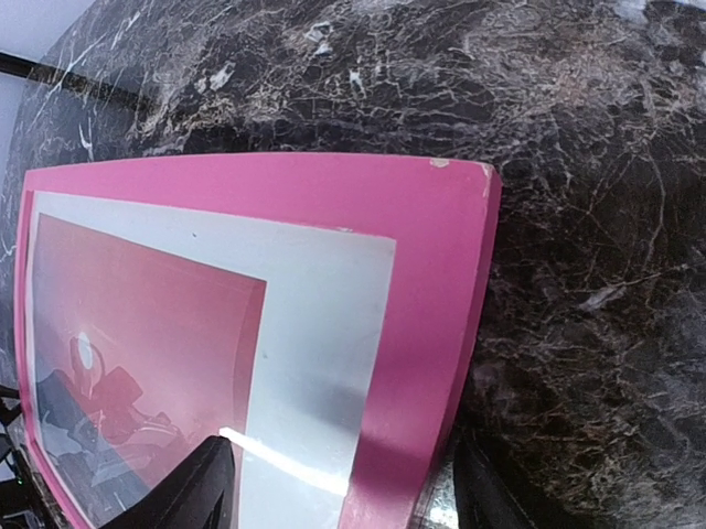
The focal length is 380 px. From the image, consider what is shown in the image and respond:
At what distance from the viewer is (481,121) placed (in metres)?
0.10

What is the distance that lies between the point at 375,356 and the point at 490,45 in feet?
0.32

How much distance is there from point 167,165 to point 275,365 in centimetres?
9.5

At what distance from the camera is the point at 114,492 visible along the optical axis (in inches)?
7.77

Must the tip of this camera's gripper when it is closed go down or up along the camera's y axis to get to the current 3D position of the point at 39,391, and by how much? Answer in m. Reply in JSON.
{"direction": "down", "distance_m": 0.078}

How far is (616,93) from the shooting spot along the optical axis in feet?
0.25

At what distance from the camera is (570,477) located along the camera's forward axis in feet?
0.26

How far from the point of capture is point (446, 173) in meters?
0.08

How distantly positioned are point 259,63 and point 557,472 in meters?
0.18

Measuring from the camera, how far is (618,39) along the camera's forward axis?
0.07 meters

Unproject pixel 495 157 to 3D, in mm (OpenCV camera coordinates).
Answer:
(42, -30, 95)

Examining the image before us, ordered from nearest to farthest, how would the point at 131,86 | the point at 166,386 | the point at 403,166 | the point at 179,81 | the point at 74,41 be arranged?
the point at 403,166 < the point at 166,386 < the point at 179,81 < the point at 131,86 < the point at 74,41

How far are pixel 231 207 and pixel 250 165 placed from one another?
0.02 m

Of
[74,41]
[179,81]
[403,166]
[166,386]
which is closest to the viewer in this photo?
[403,166]

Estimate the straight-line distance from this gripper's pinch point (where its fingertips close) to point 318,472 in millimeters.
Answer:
21

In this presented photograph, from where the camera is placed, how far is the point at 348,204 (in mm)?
97

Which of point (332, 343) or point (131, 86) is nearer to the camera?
point (332, 343)

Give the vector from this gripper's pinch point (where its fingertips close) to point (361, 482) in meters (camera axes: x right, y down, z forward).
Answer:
(0.005, 0.009, 0.001)

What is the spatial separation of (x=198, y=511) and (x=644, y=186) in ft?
0.44

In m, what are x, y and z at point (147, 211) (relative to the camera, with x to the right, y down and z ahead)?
(-0.091, -0.025, 0.158)

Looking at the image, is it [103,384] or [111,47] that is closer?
[103,384]

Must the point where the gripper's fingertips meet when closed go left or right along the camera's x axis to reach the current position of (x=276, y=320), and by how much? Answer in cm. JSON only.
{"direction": "left", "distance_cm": 2.1}

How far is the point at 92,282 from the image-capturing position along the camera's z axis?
0.19 metres

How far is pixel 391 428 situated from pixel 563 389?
0.05m

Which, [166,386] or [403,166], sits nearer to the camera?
[403,166]

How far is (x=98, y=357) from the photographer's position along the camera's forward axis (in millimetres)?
191

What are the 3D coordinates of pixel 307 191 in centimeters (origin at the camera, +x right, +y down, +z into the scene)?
(-1.0, -2.1, 10.4)
